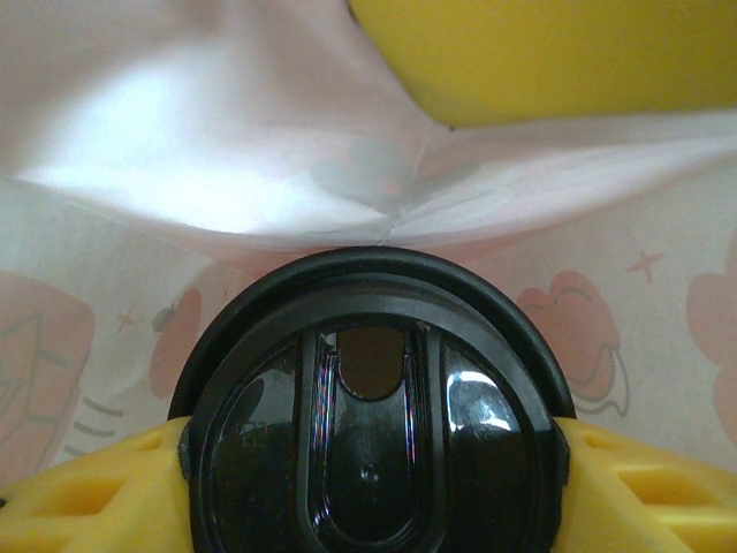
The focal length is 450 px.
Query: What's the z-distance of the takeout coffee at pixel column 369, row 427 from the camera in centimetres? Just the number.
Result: 8.5
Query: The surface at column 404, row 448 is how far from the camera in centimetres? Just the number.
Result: 8.4
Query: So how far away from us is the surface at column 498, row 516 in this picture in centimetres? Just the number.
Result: 8.0
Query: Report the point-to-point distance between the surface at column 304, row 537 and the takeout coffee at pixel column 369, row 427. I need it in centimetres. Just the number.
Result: 2.2
